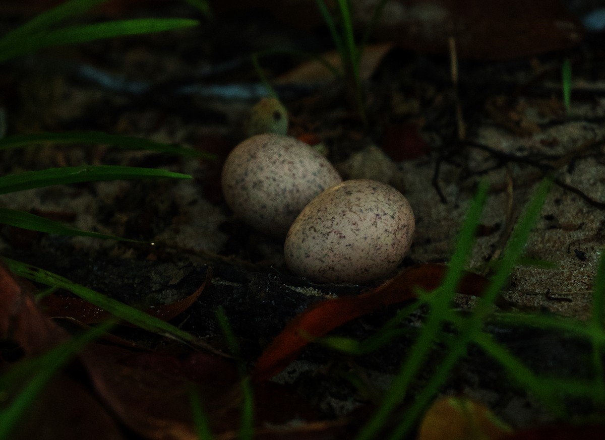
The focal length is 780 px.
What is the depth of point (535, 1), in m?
0.232
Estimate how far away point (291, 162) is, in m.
0.188
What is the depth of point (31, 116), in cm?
25.7
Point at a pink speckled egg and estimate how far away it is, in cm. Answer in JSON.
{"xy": [350, 233], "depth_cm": 16.8}
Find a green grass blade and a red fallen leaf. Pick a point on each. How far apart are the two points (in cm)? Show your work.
Green grass blade: pixel (566, 83), depth ≈ 20.8 cm
Red fallen leaf: pixel (351, 311), depth ≈ 15.1 cm
Difference in the image plane ≈ 8.2 cm
Depth difference = 20.8 − 15.1 = 5.7 cm
Distance = √(difference in the image plane² + depth difference²) = √(8.2² + 5.7²) = 10.0 cm
